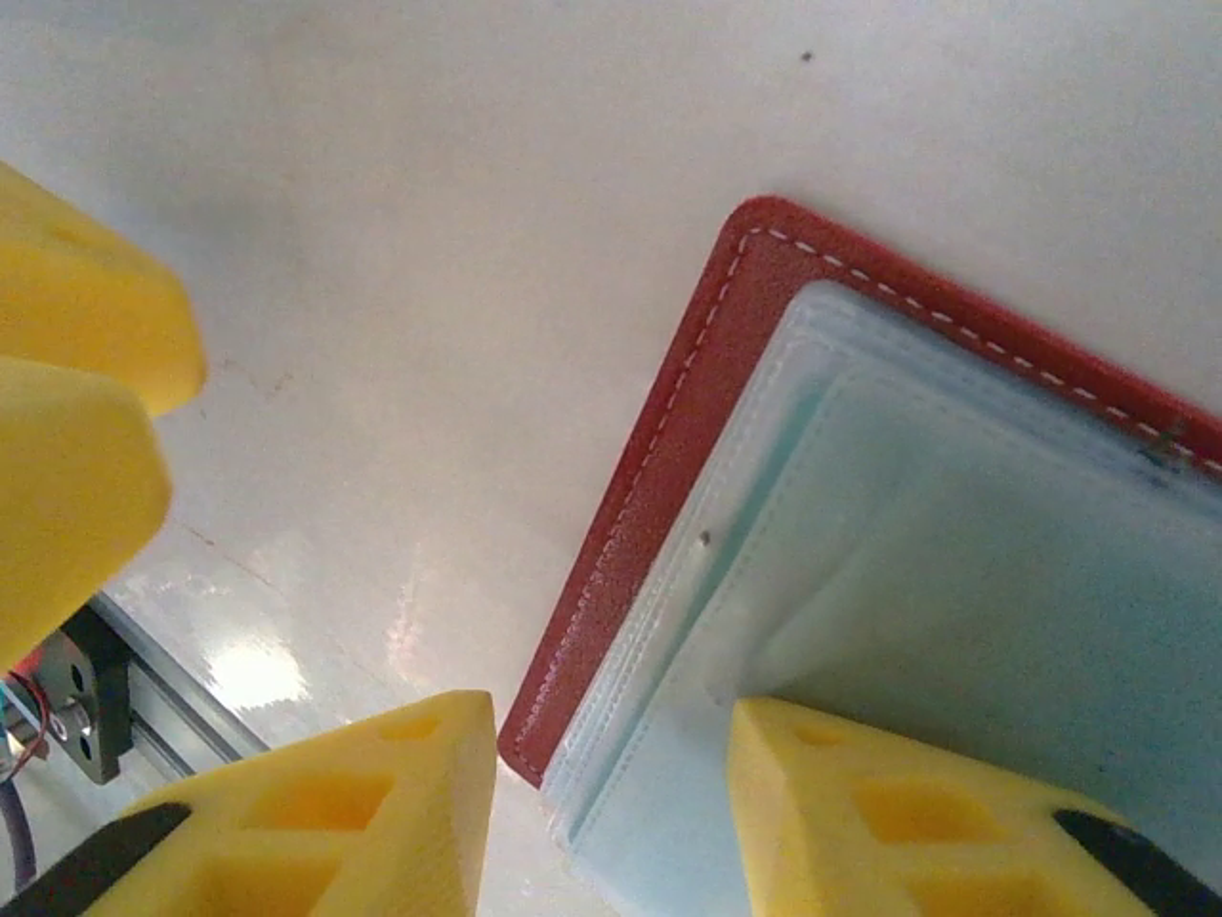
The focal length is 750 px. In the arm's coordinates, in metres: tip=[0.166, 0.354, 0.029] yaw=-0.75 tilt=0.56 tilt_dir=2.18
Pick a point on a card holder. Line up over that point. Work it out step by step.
Card holder: at (631, 514)
Going straight down, the gripper lands at: (643, 699)
Error right in the picture ~ -0.008 m
Error up in the picture ~ 0.021 m
Picture right, in the arm's axes = (cos(yaw), sin(yaw)) = (cos(-0.75), sin(-0.75)) = (0.732, -0.682)
Picture up, in the arm's axes = (-sin(yaw), cos(yaw)) = (0.682, 0.732)
Move = error right * picture right + error up * picture up = -0.008 * (0.732, -0.682) + 0.021 * (0.682, 0.732) = (0.008, 0.021) m
Goal = tip + move = (0.166, 0.354) + (0.008, 0.021) = (0.174, 0.375) m
Distance to move = sqrt(0.008**2 + 0.021**2) = 0.022 m
Lined up already (within 0.02 m)? 0.022 >= 0.02, so no
